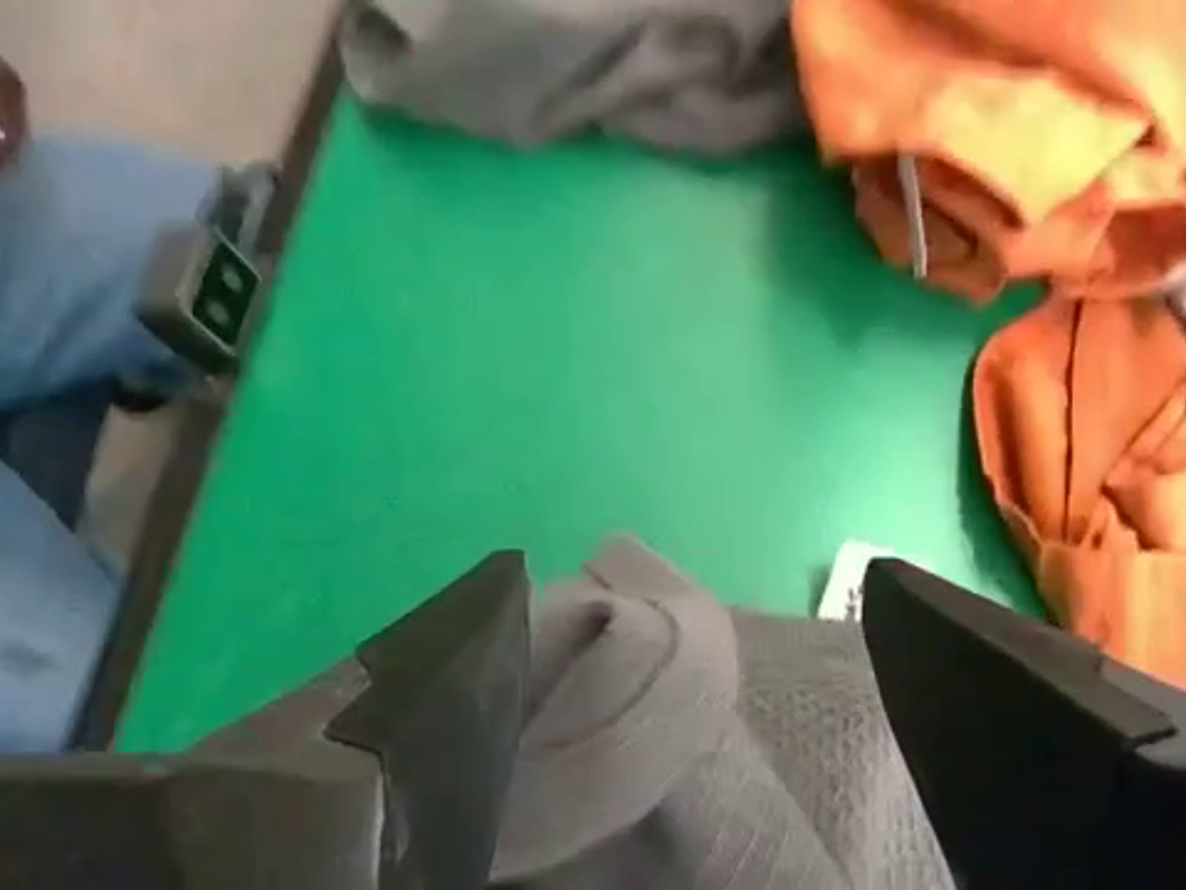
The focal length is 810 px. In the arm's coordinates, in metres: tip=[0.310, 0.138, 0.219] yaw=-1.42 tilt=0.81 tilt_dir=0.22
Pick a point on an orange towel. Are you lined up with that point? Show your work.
Orange towel: at (1076, 112)
Spot straight below the gripper: (701, 744)
Gap right in the image ~ 0.152 m
Gap up in the image ~ 0.221 m
Image right, in the arm's axes = (cos(yaw), sin(yaw)) = (cos(-1.42), sin(-1.42)) = (0.150, -0.989)
Image up, in the arm's axes = (-sin(yaw), cos(yaw)) = (0.989, 0.150)
Move = gap right * image right + gap up * image up = 0.152 * (0.150, -0.989) + 0.221 * (0.989, 0.150) = (0.241, -0.117) m
Target = tip + move = (0.310, 0.138) + (0.241, -0.117) = (0.551, 0.021) m
Length of the move = sqrt(0.241**2 + (-0.117)**2) = 0.268 m
Lined up (within 0.02 m)? 0.268 >= 0.02, so no
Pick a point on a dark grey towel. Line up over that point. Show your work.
Dark grey towel: at (663, 72)
Spot straight below the gripper: (701, 744)
Gap right in the image ~ -0.008 m
Gap up in the image ~ 0.310 m
Image right, in the arm's axes = (cos(yaw), sin(yaw)) = (cos(-1.42), sin(-1.42)) = (0.150, -0.989)
Image up, in the arm's axes = (-sin(yaw), cos(yaw)) = (0.989, 0.150)
Move = gap right * image right + gap up * image up = -0.008 * (0.150, -0.989) + 0.310 * (0.989, 0.150) = (0.305, 0.054) m
Target = tip + move = (0.310, 0.138) + (0.305, 0.054) = (0.615, 0.192) m
Length of the move = sqrt(0.305**2 + 0.054**2) = 0.310 m
Lined up before the move (within 0.02 m)? 0.310 >= 0.02, so no
